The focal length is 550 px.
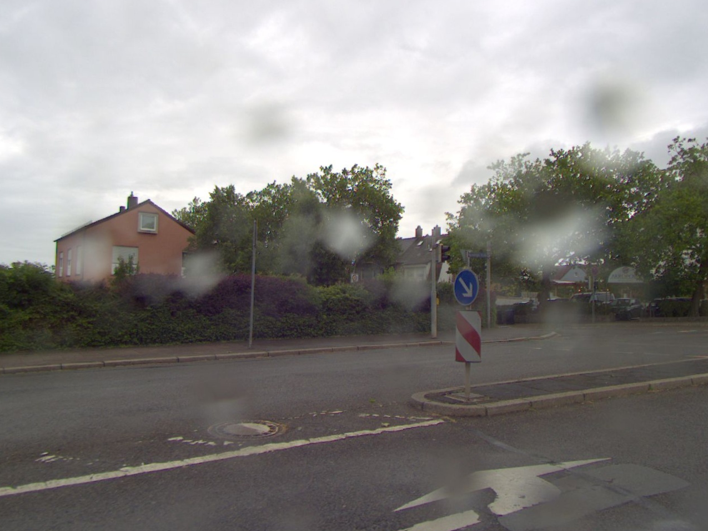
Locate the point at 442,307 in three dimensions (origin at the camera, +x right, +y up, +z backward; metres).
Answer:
(1.06, -0.49, -6.76)

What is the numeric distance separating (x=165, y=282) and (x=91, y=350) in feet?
10.5

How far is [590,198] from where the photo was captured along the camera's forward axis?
38.3 m

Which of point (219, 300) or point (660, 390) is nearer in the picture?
point (660, 390)

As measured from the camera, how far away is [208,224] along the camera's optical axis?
39014 millimetres

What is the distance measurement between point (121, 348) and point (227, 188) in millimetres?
28737

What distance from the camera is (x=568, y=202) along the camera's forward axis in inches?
1469

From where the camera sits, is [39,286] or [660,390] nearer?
[660,390]

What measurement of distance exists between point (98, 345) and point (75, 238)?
33411mm

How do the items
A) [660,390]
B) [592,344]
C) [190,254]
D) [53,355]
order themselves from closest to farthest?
[660,390] < [53,355] < [592,344] < [190,254]

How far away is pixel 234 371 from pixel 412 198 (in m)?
10.1

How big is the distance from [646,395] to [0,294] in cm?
1278

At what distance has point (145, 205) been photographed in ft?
137

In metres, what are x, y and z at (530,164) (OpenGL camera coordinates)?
(12.38, 6.89, -40.10)

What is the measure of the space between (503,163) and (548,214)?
5.37 meters

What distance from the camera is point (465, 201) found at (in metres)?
41.8

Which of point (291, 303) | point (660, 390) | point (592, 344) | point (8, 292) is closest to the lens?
point (660, 390)

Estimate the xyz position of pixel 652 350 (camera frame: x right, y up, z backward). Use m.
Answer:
(6.42, -1.78, -12.43)

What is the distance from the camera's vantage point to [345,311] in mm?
17822

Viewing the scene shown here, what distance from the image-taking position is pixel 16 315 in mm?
11993

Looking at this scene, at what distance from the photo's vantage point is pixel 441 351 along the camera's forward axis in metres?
6.70

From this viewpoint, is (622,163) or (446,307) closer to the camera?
(446,307)

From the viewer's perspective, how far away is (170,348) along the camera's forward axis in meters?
12.3
